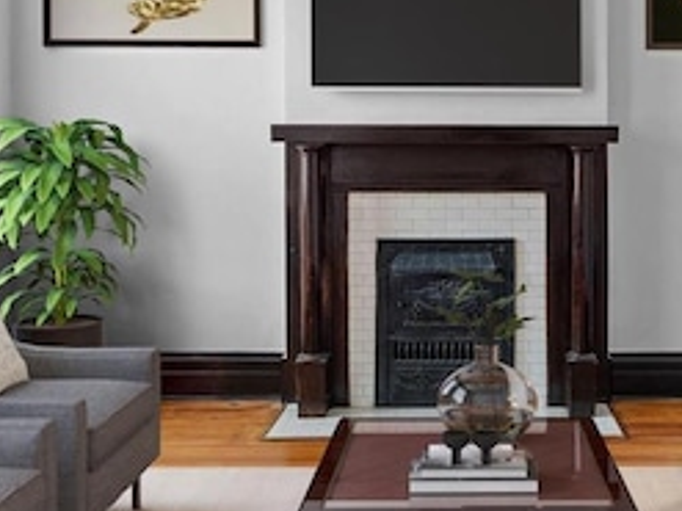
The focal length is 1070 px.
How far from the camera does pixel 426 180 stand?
5.01 meters

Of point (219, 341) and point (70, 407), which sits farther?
point (219, 341)

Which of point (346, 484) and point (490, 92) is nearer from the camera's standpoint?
point (346, 484)

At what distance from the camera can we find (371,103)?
506cm

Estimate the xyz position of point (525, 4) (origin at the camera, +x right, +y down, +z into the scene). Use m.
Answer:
(0.87, -1.18, 4.88)

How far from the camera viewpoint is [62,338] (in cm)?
492

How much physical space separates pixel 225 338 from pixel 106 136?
115 centimetres

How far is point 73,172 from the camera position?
4878 millimetres

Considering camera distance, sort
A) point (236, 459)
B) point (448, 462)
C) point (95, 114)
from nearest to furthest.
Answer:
1. point (448, 462)
2. point (236, 459)
3. point (95, 114)

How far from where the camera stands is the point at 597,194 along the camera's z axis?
16.2 feet

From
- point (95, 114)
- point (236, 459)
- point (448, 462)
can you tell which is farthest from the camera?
point (95, 114)

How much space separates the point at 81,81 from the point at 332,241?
4.88 feet

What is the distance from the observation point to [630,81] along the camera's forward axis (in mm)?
5048

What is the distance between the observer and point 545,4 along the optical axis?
487cm

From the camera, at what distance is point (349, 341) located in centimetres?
515

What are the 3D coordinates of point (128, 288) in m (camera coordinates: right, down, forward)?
(-1.03, 0.15, 5.47)

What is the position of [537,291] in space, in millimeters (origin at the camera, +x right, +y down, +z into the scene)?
(935, 170, 5043)

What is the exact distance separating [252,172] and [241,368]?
38.0 inches

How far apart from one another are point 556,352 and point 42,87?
2.81 m

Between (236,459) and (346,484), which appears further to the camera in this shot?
(236,459)

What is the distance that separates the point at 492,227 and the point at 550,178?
36 centimetres

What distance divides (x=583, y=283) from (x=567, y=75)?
3.21ft

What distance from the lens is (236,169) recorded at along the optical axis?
532cm
